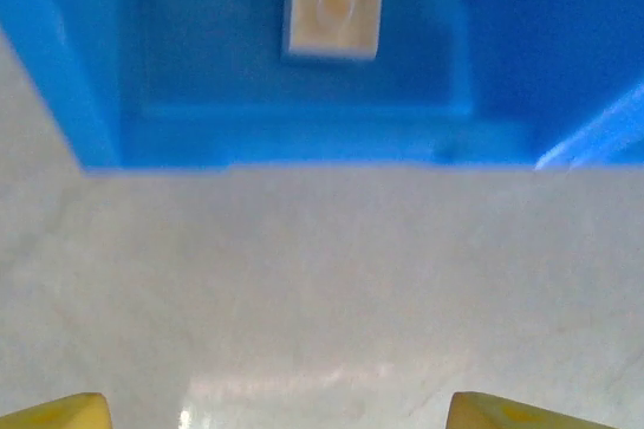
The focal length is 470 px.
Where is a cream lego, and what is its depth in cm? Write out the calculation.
Pixel: (334, 5)
Edge pixels: (288, 4), (380, 9)
Span in pixels = √((380 - 288)² + (9 - 4)²) = 92 px
Physical span ≈ 3.2 cm
Depth = focal length · physical span / span in pixels = 470 · 3.2 / 92 = 16.3 cm
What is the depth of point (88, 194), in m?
0.186
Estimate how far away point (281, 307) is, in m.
0.209
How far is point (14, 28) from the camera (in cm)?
8.0
